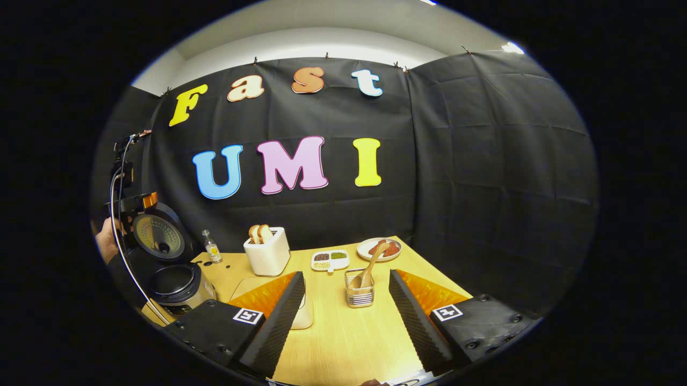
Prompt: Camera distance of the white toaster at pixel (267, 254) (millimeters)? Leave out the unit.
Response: 562

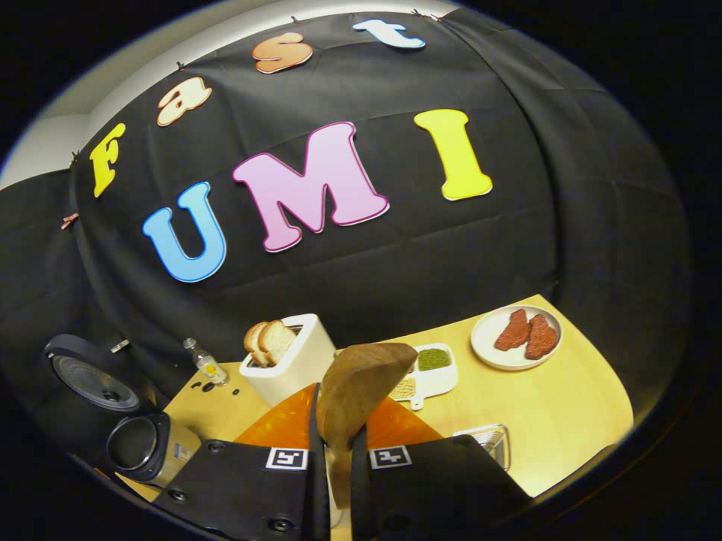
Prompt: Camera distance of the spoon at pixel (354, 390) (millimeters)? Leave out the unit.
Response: 76

